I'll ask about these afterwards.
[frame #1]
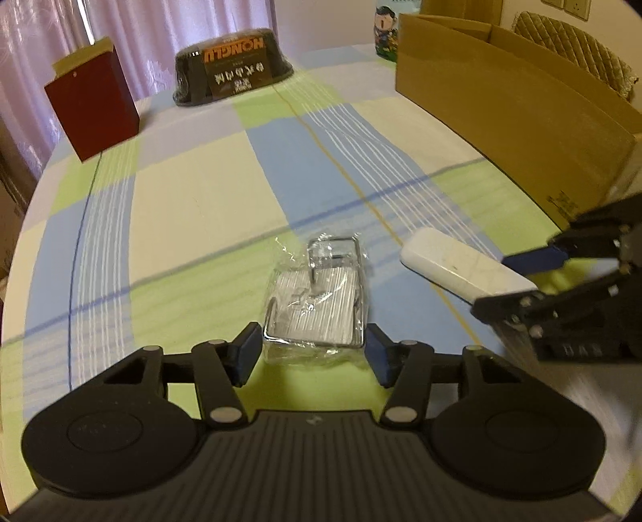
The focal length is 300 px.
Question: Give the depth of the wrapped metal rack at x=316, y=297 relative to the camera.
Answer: 166mm.

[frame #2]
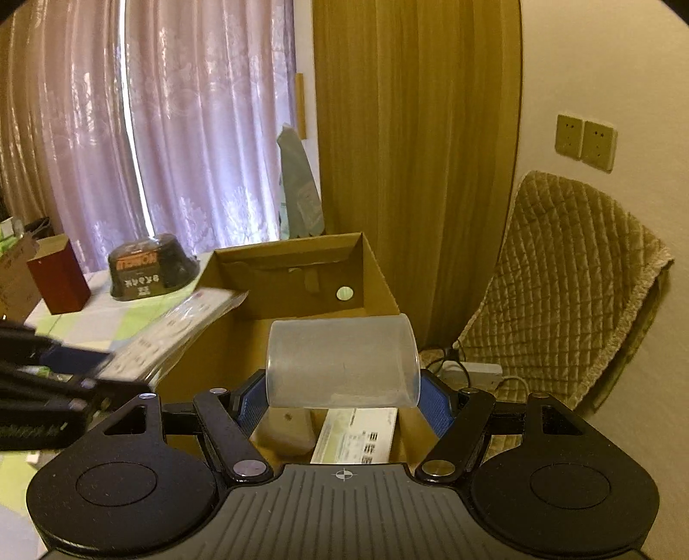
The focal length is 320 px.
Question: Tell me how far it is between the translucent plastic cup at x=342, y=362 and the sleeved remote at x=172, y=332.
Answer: 117mm.

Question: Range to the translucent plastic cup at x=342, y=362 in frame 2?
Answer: 131mm.

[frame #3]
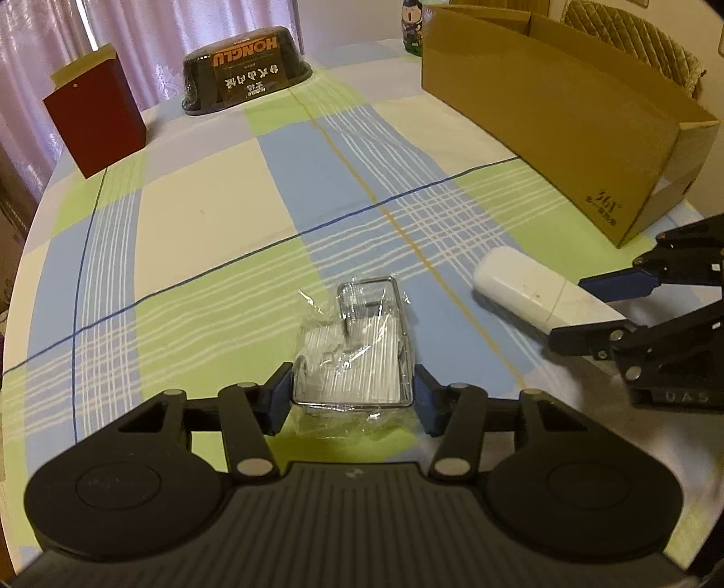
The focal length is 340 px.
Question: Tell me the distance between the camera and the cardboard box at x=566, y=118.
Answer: 220mm.

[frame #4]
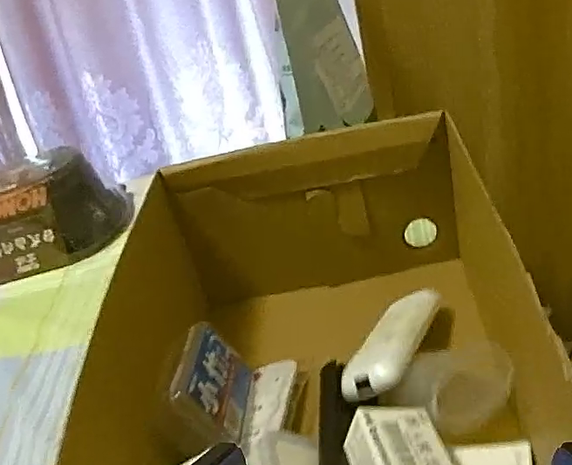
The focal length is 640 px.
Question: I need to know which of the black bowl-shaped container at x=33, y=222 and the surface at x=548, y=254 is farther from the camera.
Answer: The surface at x=548, y=254.

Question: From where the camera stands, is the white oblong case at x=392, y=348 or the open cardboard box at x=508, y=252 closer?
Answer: The open cardboard box.

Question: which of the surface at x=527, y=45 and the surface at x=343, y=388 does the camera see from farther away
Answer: The surface at x=527, y=45.

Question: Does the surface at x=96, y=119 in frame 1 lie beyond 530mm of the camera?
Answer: No.

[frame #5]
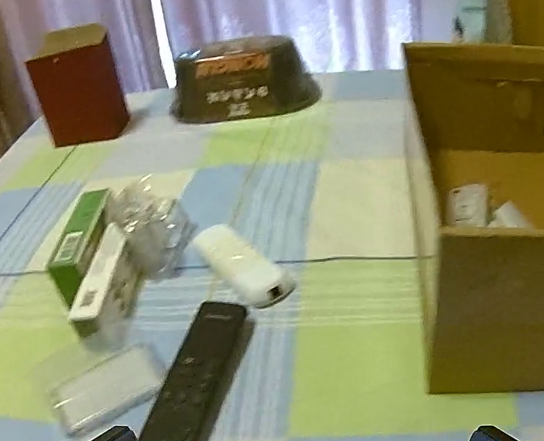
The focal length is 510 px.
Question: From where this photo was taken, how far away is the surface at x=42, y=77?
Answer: 656mm.

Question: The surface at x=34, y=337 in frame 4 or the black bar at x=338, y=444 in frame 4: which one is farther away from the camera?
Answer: The surface at x=34, y=337 in frame 4.

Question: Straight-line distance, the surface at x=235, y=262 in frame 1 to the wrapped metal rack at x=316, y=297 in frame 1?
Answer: 84mm.

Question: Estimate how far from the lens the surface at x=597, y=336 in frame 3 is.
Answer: 135mm.

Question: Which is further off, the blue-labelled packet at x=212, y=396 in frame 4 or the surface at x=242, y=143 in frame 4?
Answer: The surface at x=242, y=143 in frame 4.

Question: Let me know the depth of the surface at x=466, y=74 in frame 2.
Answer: 553mm.

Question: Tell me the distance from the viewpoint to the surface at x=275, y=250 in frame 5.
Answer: 460mm.

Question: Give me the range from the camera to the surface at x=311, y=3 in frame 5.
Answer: 1527mm.

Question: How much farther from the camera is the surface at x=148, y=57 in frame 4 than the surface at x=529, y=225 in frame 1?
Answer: 1320mm.

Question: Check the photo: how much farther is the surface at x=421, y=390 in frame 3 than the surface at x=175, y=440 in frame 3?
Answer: 56mm.

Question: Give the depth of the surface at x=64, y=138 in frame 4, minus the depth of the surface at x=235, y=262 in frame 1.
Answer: 1405mm.

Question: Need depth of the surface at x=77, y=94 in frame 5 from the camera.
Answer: 675mm.

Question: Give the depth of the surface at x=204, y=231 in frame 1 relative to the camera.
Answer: 242mm.

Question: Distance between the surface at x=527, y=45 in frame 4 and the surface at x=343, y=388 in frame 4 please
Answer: 509mm.

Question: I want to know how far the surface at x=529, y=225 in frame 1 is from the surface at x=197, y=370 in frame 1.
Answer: 287mm.

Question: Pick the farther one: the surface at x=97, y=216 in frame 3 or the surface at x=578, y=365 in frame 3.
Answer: The surface at x=97, y=216 in frame 3.

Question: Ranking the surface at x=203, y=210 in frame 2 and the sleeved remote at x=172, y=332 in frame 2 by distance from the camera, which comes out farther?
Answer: The surface at x=203, y=210 in frame 2.

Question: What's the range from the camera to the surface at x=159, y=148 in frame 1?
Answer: 332mm.

